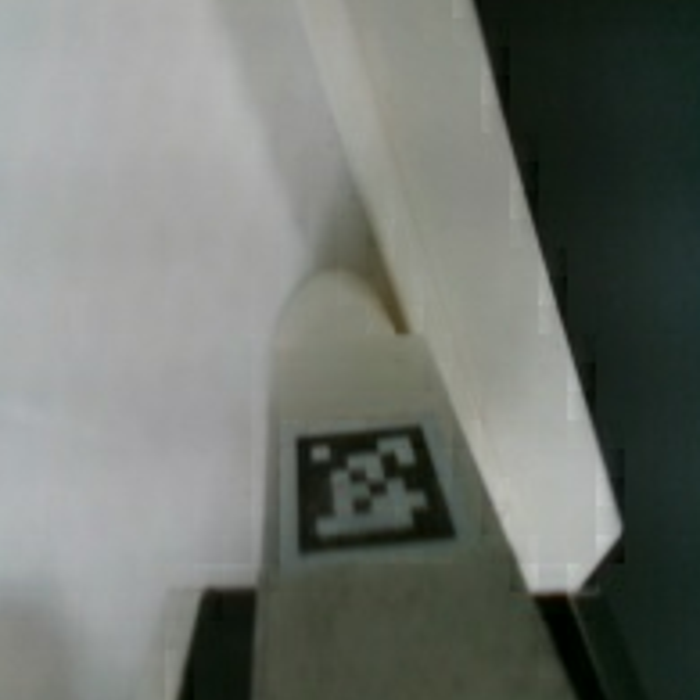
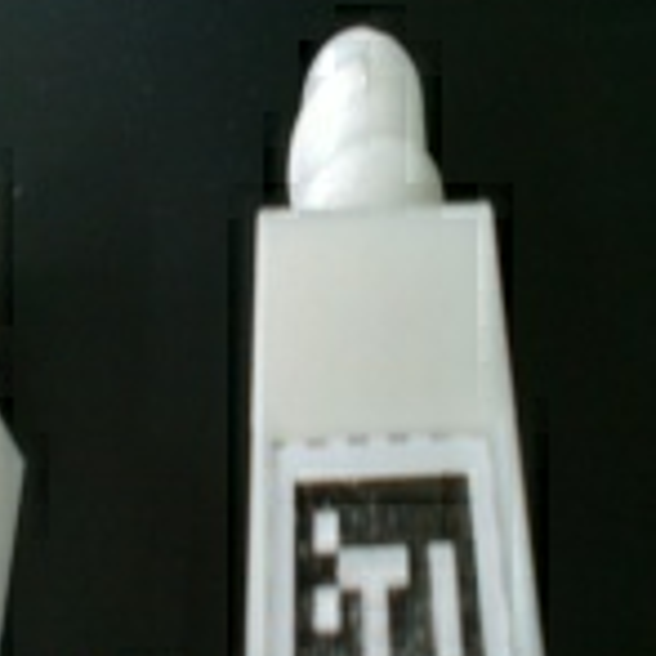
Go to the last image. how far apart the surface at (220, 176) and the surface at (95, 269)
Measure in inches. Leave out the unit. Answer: 1
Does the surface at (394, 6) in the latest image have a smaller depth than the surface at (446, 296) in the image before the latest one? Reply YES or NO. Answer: NO
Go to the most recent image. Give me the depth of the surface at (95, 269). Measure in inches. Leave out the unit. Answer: 5
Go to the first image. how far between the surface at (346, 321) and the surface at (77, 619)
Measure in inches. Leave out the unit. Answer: 3
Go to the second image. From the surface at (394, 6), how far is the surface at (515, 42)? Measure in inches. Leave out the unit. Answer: 1
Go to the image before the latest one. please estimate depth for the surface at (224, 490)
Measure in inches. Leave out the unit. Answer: 6
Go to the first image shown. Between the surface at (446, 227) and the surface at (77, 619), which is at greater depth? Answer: surface at (77, 619)
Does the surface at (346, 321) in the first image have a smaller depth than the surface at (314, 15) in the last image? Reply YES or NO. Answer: YES
